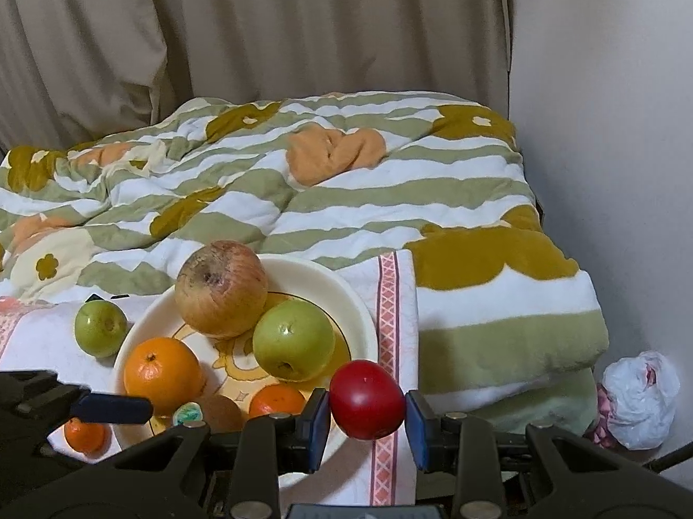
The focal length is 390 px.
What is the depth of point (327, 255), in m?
0.57
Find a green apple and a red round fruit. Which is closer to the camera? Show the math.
Green apple: pixel (293, 344), depth ~ 23.9 cm
Red round fruit: pixel (366, 400), depth ~ 13.2 cm
Comparison: 13.2 < 23.9
Closer: red round fruit
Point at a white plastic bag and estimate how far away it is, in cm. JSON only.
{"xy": [642, 386], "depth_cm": 49.4}
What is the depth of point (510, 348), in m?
0.41
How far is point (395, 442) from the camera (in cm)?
23.1
